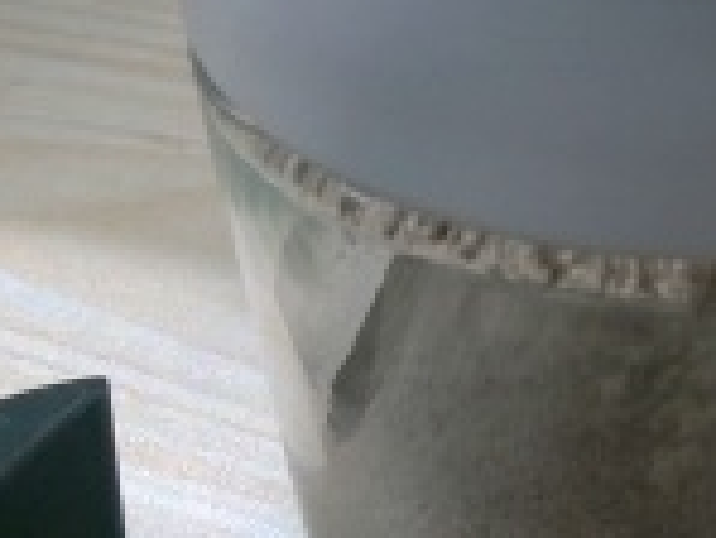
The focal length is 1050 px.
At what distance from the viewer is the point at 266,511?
0.532ft

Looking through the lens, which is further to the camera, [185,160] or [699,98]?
[185,160]

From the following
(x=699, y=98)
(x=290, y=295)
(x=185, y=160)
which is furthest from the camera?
(x=185, y=160)

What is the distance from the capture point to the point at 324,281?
77 mm

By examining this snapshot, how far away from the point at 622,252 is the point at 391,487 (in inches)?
1.39

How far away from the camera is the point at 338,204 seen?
7.1 cm

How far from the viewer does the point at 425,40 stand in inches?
2.26

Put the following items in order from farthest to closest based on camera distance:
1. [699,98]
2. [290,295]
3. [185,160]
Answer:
[185,160]
[290,295]
[699,98]

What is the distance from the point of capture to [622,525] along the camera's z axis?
0.081m

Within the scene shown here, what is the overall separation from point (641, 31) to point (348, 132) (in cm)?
2.0

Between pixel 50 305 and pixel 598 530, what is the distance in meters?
0.137

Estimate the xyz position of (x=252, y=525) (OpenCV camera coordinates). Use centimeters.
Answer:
(-1.5, 3.9, 16.0)

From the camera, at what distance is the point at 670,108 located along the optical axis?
55 mm

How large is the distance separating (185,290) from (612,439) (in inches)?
5.21

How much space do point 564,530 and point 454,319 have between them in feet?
0.077

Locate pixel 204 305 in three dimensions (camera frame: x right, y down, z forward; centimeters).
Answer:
(-2.6, 0.7, 19.4)

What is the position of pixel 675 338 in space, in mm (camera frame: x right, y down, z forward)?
(21, 5, 67)

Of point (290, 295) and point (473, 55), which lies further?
point (290, 295)

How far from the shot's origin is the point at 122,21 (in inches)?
10.28

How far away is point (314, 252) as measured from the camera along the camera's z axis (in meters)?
0.075

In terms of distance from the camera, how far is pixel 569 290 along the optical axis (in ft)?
0.215
